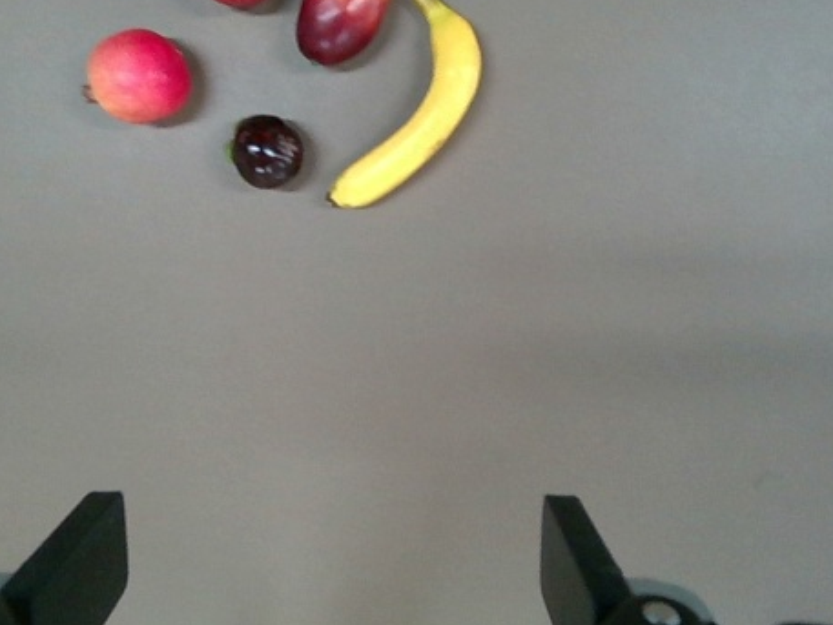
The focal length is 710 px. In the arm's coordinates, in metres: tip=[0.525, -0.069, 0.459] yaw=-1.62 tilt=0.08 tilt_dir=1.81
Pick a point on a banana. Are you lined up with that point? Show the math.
Banana: at (394, 161)
Spot straight below the gripper: (407, 276)
Offset right in the picture ≈ -0.007 m
Offset up in the picture ≈ 0.100 m
Picture right, in the arm's axes = (cos(yaw), sin(yaw)) = (cos(-1.62), sin(-1.62)) = (-0.049, -0.999)
Picture up, in the arm's axes = (-sin(yaw), cos(yaw)) = (0.999, -0.049)
Move = offset right × picture right + offset up × picture up = -0.007 × (-0.049, -0.999) + 0.100 × (0.999, -0.049) = (0.100, 0.002) m
New position = tip + move = (0.525, -0.069) + (0.100, 0.002) = (0.625, -0.067) m
Length of the move = √(0.100² + 0.002²) = 0.100 m
Lined up (within 0.02 m)? 0.100 ≥ 0.02, so no
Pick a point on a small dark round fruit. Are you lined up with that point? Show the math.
Small dark round fruit: at (268, 146)
Spot straight below the gripper: (407, 276)
Offset right in the picture ≈ -0.108 m
Offset up in the picture ≈ 0.114 m
Picture right, in the arm's axes = (cos(yaw), sin(yaw)) = (cos(-1.62), sin(-1.62)) = (-0.049, -0.999)
Picture up, in the arm's axes = (-sin(yaw), cos(yaw)) = (0.999, -0.049)
Move = offset right × picture right + offset up × picture up = -0.108 × (-0.049, -0.999) + 0.114 × (0.999, -0.049) = (0.119, 0.102) m
New position = tip + move = (0.525, -0.069) + (0.119, 0.102) = (0.644, 0.033) m
Length of the move = √(0.119² + 0.102²) = 0.157 m
Lined up (within 0.02 m)? 0.157 ≥ 0.02, so no
